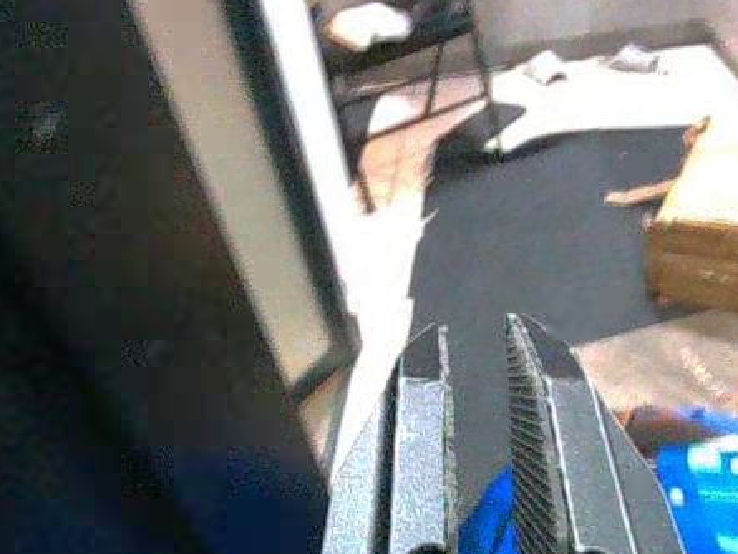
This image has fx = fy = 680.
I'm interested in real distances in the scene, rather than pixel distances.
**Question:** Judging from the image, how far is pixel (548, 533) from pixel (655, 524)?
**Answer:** 1.2 cm

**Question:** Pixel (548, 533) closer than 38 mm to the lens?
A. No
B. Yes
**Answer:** A.

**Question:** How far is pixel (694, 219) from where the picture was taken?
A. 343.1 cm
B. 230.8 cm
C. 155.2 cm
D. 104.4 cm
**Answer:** D.

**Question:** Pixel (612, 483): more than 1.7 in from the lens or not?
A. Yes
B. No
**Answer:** A.

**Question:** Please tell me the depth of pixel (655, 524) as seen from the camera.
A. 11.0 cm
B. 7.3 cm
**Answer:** B.

